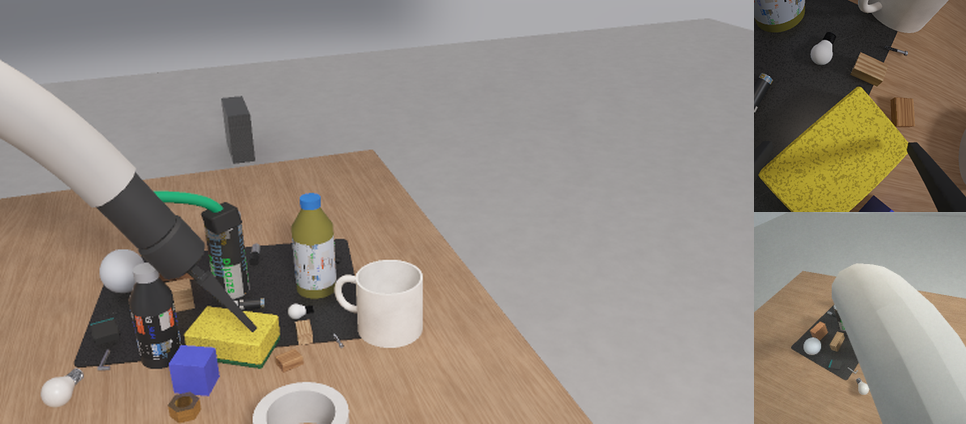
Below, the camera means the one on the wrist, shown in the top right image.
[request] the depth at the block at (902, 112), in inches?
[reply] Around 7 in.
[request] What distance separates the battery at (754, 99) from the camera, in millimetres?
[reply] Maybe 142 mm.
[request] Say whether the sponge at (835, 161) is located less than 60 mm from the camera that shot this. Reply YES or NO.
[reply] NO.
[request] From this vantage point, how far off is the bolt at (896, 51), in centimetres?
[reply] 20 cm from the camera.
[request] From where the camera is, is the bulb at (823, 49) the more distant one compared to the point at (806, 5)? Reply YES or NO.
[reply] NO.
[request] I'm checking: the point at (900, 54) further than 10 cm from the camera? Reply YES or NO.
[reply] YES.
